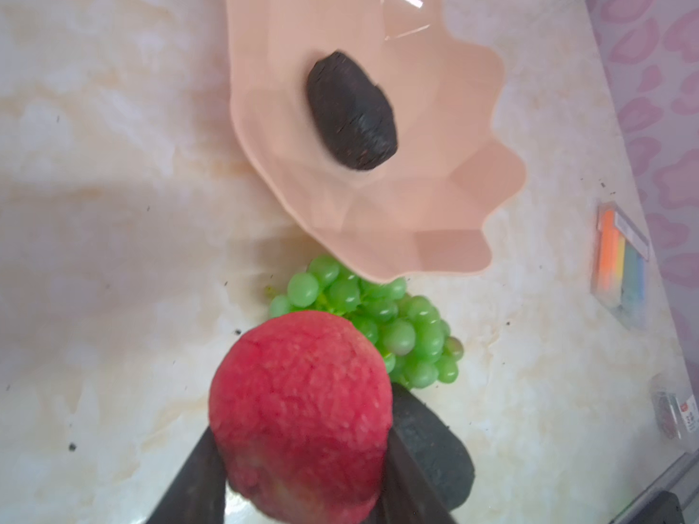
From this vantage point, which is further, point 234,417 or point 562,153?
point 562,153

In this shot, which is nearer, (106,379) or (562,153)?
(106,379)

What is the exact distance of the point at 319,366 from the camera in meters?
0.08

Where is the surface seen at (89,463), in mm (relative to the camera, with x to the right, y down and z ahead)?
(-135, 98, 149)

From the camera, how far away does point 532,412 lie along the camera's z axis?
1.168 ft

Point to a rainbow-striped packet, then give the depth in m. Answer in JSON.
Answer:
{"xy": [620, 264], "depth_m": 0.478}

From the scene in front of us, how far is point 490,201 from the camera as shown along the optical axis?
27.8 cm

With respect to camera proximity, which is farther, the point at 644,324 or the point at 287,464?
the point at 644,324

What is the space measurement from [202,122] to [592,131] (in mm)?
583

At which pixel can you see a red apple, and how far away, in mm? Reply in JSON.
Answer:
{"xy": [301, 413], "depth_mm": 76}

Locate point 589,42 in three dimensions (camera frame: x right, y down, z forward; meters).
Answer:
(0.398, -0.349, 0.606)

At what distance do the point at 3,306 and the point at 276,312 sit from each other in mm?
140

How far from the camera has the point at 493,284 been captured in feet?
1.17

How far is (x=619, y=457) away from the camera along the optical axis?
0.43m

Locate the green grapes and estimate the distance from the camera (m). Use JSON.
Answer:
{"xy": [397, 324], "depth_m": 0.204}

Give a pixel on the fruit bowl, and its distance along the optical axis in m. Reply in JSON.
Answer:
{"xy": [422, 205], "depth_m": 0.281}

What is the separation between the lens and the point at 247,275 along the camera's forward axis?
21.1cm

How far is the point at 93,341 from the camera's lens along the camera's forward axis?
0.512ft

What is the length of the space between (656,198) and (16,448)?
86.0 cm

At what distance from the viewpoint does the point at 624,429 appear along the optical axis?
1.463ft

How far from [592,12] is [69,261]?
903 mm
